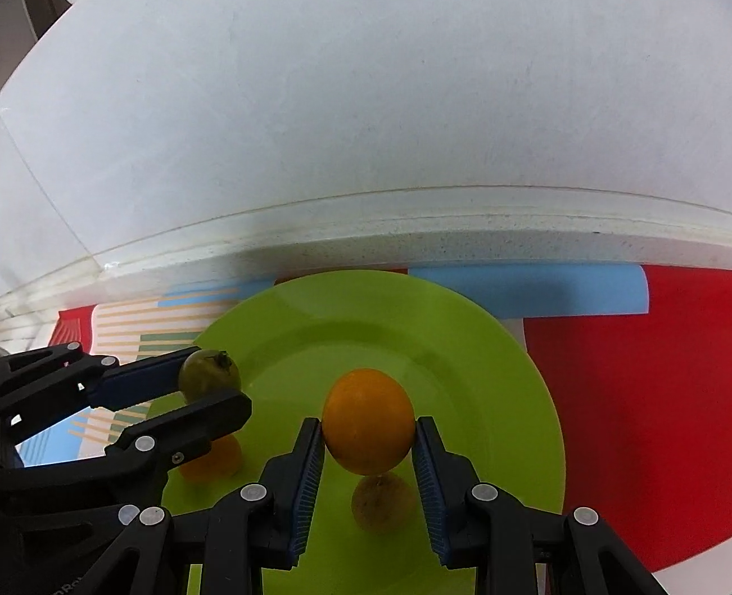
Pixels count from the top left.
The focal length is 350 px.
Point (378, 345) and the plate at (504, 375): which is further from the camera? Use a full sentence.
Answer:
Of point (378, 345) and the plate at (504, 375), the camera is farther from point (378, 345).
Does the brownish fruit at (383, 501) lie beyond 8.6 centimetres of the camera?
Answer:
Yep
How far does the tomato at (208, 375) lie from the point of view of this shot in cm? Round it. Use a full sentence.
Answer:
Relative to the camera, the tomato at (208, 375) sits at a depth of 13 centimetres.
